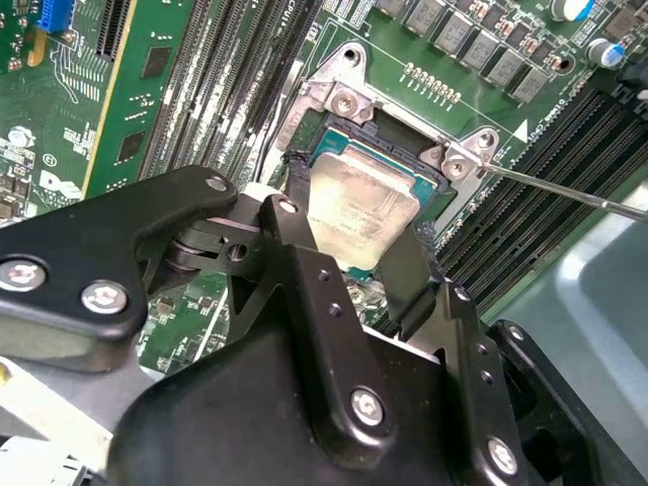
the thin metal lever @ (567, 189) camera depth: 10.7 cm.
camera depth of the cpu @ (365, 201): 14.5 cm.
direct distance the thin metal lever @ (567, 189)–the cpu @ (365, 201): 6.3 cm.
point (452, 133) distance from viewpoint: 14.2 cm.
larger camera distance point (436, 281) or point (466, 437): Point (436, 281).
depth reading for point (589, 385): 13.8 cm.
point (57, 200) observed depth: 16.3 cm.
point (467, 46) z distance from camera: 12.1 cm.
